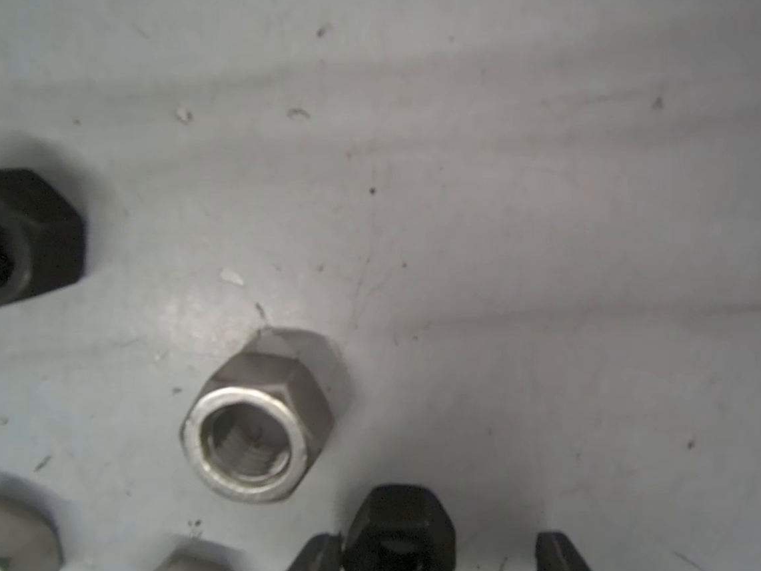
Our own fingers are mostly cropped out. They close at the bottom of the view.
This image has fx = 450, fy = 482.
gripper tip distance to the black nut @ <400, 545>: 0.4 inches
